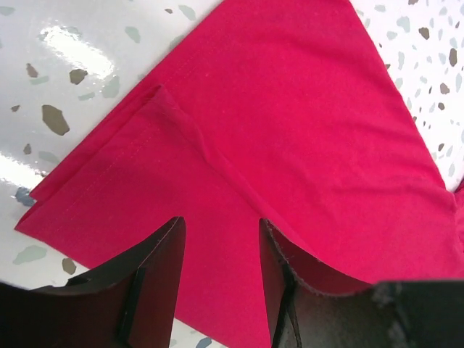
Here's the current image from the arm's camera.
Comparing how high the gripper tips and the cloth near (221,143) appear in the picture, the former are lower.
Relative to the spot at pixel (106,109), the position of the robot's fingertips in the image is lower.
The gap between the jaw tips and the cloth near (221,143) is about 102mm.
